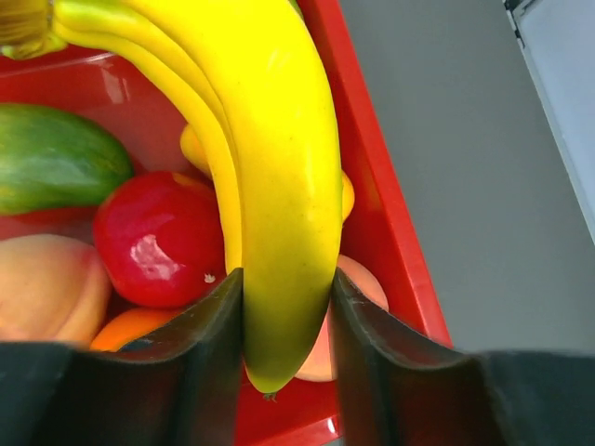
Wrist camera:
- If the photo were cut along a vertical line running between the red fruit at (158,237) and the green fruit at (56,158), which piece would hold the red fruit at (158,237), the right or left one?
- Right
- If the red fruit at (158,237) and the green fruit at (56,158) swapped places, on which side of the green fruit at (56,158) would the red fruit at (158,237) then be in the image, right or left?
- Left
